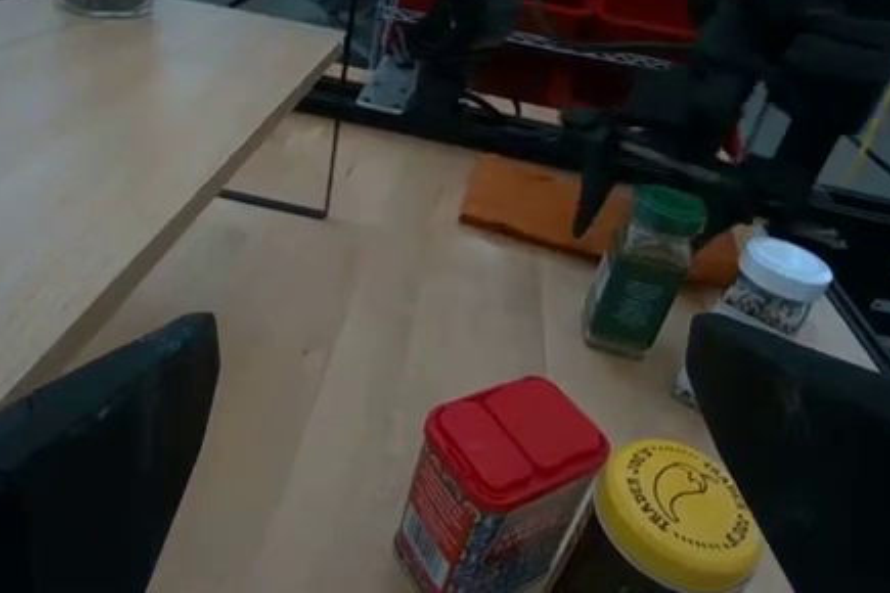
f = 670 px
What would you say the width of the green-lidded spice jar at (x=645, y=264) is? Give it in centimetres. approx. 4.8cm
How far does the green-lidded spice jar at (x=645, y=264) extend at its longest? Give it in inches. approx. 4.4in
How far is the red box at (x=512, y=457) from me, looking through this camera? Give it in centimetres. approx. 24.0cm
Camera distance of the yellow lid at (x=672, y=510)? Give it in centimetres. approx. 19.9cm
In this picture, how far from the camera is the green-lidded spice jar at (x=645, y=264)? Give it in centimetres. approx. 39.8cm
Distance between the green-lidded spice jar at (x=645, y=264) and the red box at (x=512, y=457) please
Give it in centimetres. approx. 20.0cm
